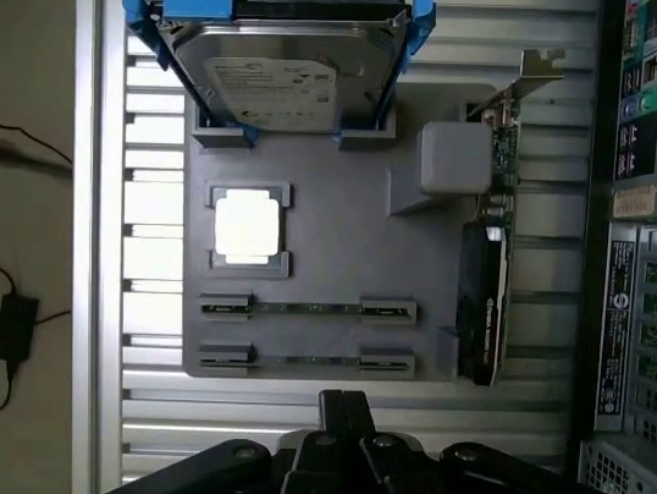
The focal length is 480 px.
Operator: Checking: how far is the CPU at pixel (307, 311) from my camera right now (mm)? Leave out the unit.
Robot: 333
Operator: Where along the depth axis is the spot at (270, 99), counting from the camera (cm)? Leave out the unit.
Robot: 26.3
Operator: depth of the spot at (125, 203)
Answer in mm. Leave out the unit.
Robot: 340
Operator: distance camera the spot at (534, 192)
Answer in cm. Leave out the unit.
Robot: 35.0
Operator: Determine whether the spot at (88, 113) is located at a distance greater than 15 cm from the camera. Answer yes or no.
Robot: Yes
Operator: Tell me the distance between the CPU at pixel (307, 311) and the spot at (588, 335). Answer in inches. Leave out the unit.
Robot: 7.6
